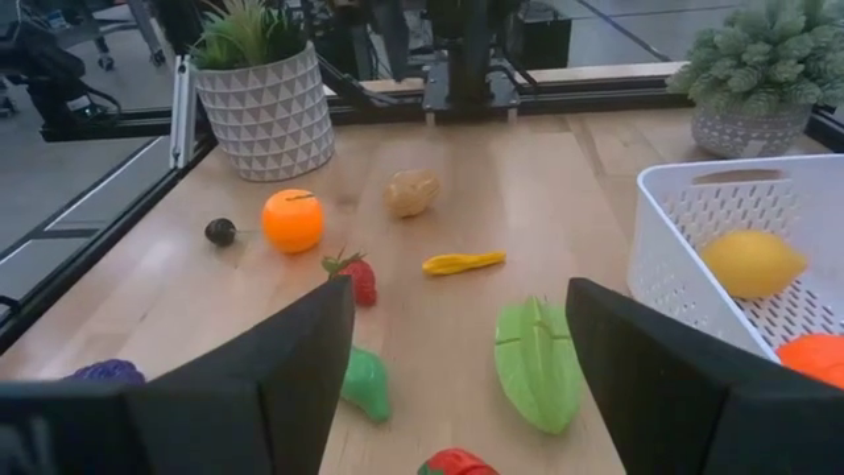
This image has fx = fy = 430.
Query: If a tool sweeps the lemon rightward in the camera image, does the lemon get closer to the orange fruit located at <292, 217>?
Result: No.
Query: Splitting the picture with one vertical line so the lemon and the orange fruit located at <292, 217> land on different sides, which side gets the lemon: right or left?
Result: Right.
